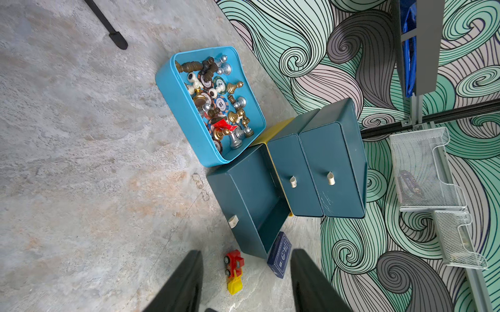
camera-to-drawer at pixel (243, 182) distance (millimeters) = 416
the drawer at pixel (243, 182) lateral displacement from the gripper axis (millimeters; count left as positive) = +6
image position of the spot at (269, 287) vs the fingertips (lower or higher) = lower
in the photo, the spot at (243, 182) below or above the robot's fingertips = above
